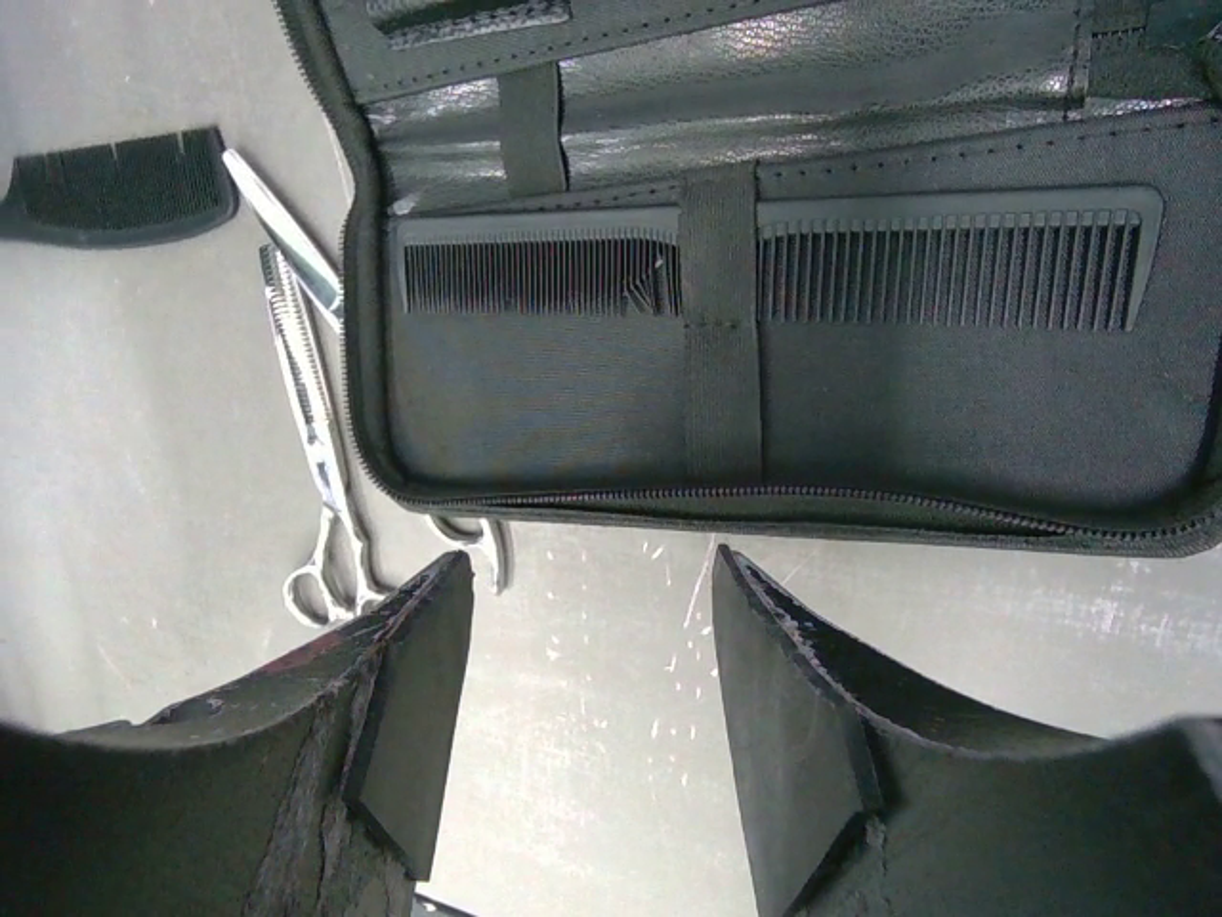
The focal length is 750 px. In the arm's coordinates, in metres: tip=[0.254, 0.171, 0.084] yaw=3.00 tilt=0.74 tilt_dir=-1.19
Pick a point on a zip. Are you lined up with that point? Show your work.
Zip: at (1016, 524)
Where the gripper would land if lowered vertically: (671, 501)
Gap right in the image ≈ 0.079 m
Gap up in the image ≈ 0.004 m
Image right, in the arm's axes = (cos(yaw), sin(yaw)) = (cos(3.00), sin(3.00)) = (-0.990, 0.141)
Image up, in the arm's axes = (-sin(yaw), cos(yaw)) = (-0.141, -0.990)
Move = gap right × image right + gap up × image up = 0.079 × (-0.990, 0.141) + 0.004 × (-0.141, -0.990) = (-0.079, 0.007) m
Goal = tip + move = (0.254, 0.171) + (-0.079, 0.007) = (0.175, 0.178) m
Length of the move = √((-0.079)² + 0.007²) = 0.079 m
Lined up (within 0.02 m)? 0.079 ≥ 0.02, so no
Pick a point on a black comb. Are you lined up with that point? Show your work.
Black comb: at (149, 190)
Where the gripper would land if lowered vertically: (671, 501)
Gap right in the image ≈ -0.207 m
Gap up in the image ≈ 0.084 m
Image right, in the arm's axes = (cos(yaw), sin(yaw)) = (cos(3.00), sin(3.00)) = (-0.990, 0.141)
Image up, in the arm's axes = (-sin(yaw), cos(yaw)) = (-0.141, -0.990)
Move = gap right × image right + gap up × image up = -0.207 × (-0.990, 0.141) + 0.084 × (-0.141, -0.990) = (0.193, -0.112) m
Goal = tip + move = (0.254, 0.171) + (0.193, -0.112) = (0.447, 0.059) m
Length of the move = √(0.193² + (-0.112)²) = 0.223 m
Lined up (within 0.02 m)? 0.223 ≥ 0.02, so no
